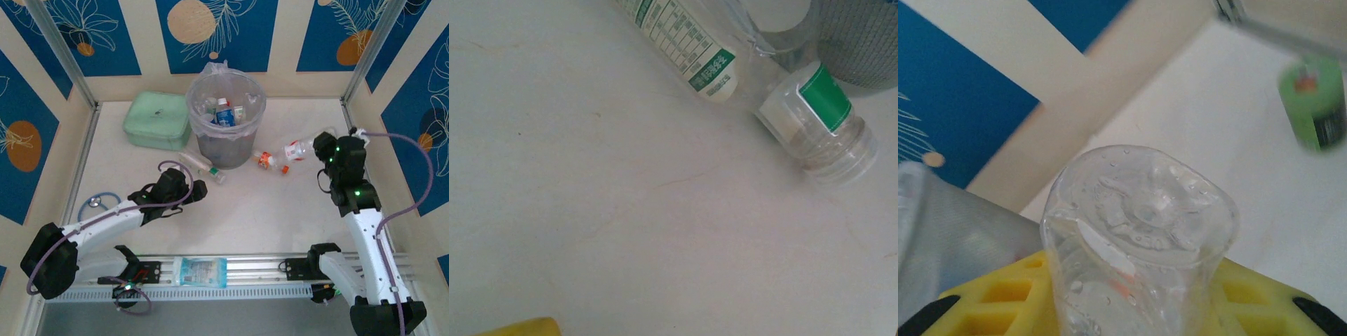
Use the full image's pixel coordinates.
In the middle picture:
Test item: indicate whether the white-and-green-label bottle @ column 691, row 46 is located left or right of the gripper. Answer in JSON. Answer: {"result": "left"}
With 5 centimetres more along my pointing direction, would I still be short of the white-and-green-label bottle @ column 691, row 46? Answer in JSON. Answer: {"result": true}
